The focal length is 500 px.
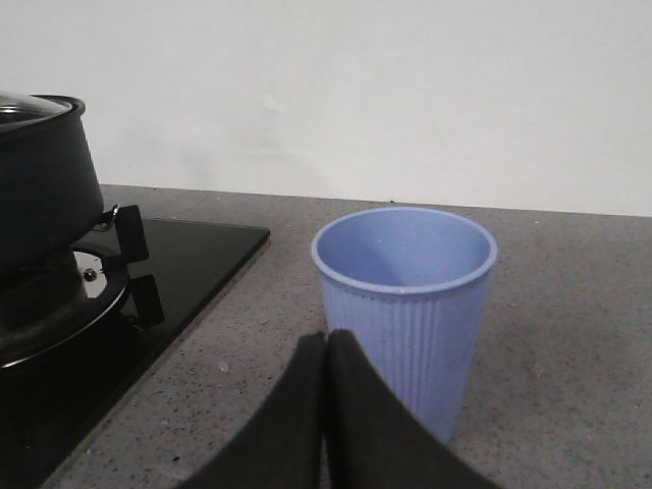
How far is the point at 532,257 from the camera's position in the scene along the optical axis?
42.2 centimetres

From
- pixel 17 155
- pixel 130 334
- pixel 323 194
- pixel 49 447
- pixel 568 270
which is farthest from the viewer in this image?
pixel 323 194

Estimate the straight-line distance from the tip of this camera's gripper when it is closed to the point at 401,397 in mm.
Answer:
115

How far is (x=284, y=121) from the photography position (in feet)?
1.790

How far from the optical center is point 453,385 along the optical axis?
22.7 cm

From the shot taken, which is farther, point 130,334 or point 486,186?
point 486,186

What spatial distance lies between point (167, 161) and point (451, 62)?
35.3 cm

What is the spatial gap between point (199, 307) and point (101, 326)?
6.7 cm

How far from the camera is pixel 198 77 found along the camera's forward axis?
1.820ft

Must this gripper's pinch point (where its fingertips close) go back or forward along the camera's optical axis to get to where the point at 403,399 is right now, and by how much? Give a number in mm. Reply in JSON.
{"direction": "forward", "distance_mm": 104}

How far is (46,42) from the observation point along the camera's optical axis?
594mm

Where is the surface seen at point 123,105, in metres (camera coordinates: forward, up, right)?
(0.598, 0.153, -0.245)

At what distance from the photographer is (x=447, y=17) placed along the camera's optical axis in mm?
457

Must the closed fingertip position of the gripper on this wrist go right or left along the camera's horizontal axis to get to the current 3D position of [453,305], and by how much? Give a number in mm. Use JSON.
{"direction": "right", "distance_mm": 48}

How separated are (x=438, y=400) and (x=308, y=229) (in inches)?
11.30

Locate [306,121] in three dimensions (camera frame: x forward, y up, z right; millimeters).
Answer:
(538, 121, -26)

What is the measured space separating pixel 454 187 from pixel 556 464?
1.061 ft

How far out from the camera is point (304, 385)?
0.288 feet

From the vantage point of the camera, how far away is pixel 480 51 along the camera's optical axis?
1.509 ft

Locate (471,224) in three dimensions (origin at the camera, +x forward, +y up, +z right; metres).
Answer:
(0.238, 0.004, 0.067)

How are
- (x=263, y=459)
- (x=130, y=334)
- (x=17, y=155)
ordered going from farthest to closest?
(x=130, y=334), (x=17, y=155), (x=263, y=459)

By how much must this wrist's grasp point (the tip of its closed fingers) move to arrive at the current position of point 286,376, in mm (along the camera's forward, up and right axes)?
(-26, 6, -9)

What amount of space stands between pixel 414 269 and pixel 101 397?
19.4 centimetres

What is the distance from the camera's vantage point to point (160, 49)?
55.5 cm

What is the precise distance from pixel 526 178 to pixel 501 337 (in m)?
0.224

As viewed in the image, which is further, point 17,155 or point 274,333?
point 274,333

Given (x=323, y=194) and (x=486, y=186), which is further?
(x=323, y=194)
